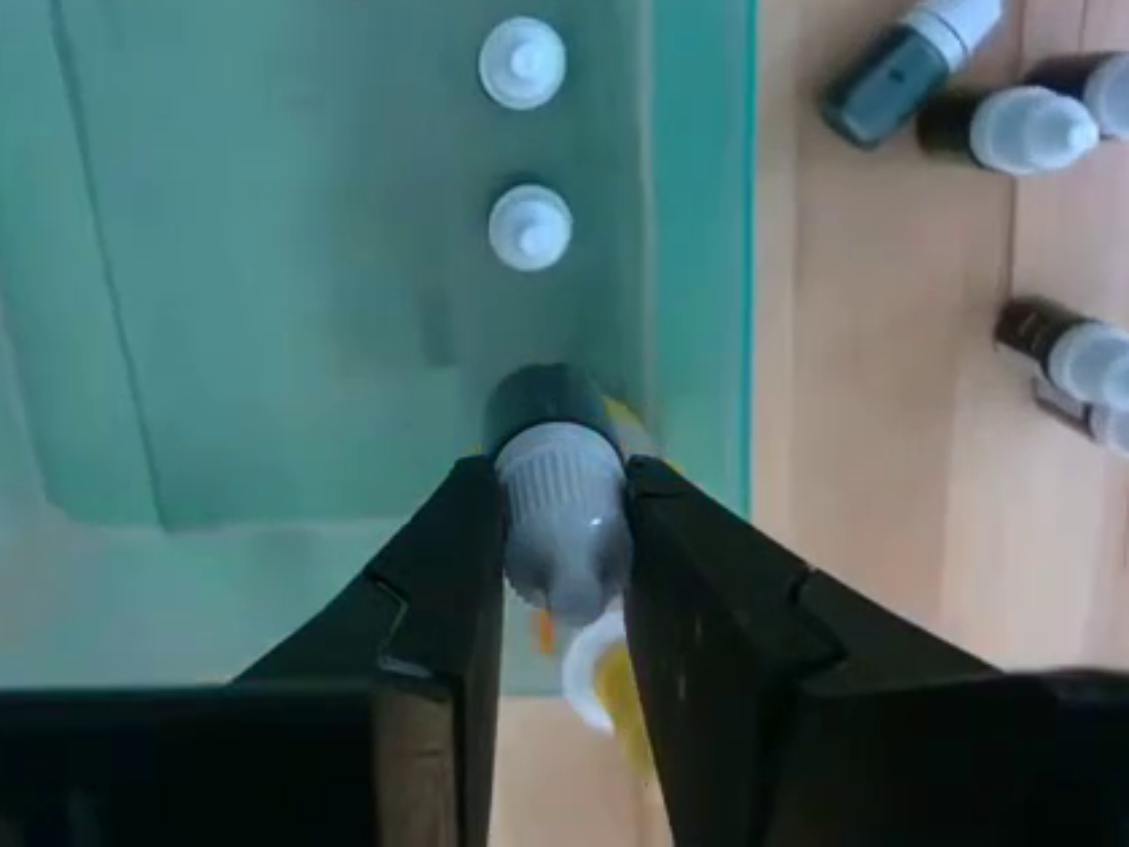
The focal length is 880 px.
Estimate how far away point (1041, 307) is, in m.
0.22
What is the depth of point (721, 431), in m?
0.24
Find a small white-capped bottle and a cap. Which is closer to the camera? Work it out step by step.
Small white-capped bottle: at (1079, 353), depth ~ 19.9 cm
Cap: at (525, 57), depth ~ 16.8 cm
Comparison: 16.8 < 19.9
Closer to the camera: cap
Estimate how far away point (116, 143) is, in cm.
21.4
